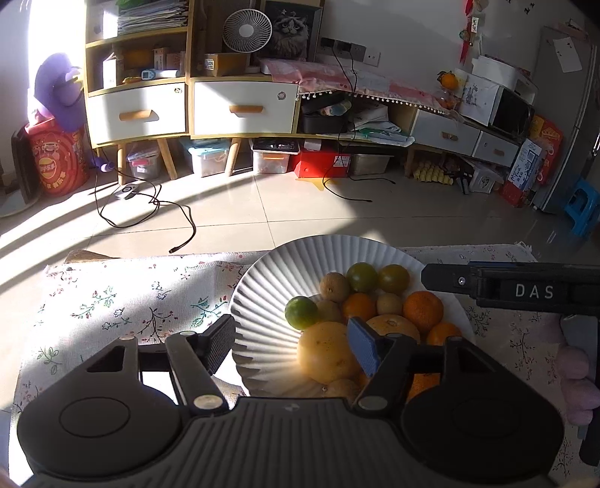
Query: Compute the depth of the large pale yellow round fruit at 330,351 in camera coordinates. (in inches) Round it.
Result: 7 inches
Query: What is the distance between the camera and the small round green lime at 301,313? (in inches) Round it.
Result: 8 inches
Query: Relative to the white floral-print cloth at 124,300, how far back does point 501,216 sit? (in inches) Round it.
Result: 40 inches
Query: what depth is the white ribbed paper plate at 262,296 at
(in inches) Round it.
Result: 9 inches
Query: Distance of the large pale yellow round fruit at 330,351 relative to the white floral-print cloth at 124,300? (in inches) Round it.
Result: 7 inches
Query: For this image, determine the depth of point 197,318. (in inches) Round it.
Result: 9 inches
